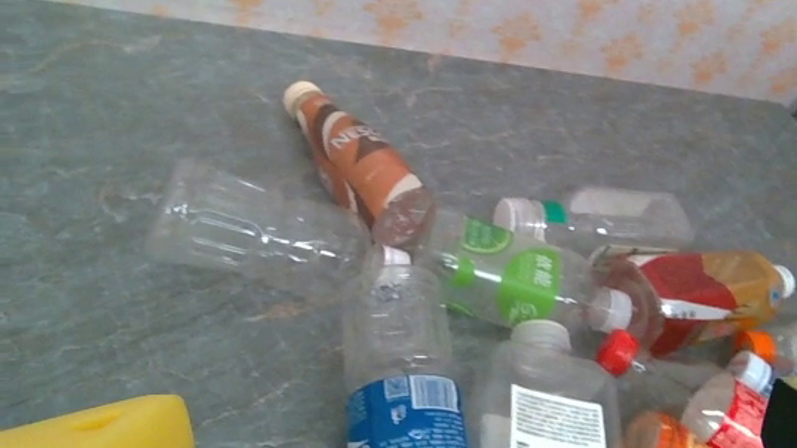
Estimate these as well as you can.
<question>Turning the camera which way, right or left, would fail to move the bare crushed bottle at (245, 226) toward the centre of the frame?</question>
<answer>Right.</answer>
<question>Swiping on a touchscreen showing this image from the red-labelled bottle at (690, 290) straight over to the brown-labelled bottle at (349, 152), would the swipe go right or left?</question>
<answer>Left.</answer>
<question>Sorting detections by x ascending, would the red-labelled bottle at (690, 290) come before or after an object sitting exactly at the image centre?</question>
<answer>After.</answer>
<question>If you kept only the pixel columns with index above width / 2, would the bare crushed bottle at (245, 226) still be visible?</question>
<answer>No.</answer>
